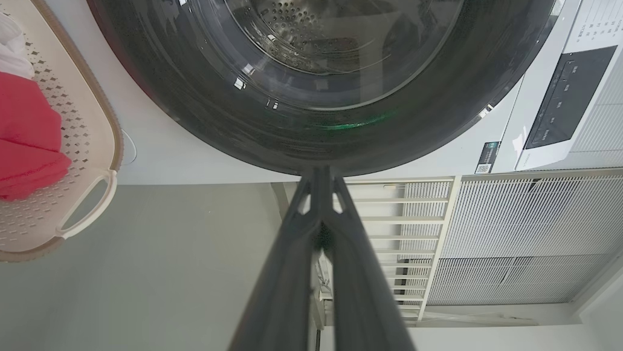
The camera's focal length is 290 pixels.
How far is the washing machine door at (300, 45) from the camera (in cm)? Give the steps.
Real size: about 47.7 cm
Opposite edges: (110, 45), (541, 45)
Size in the image = 541 - 110 = 431 px
Depth = focal length * real size / size in the image = 290 * 47.7 / 431 = 32.1 cm
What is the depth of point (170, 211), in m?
0.779
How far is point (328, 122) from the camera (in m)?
0.405
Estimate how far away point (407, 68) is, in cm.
36.7
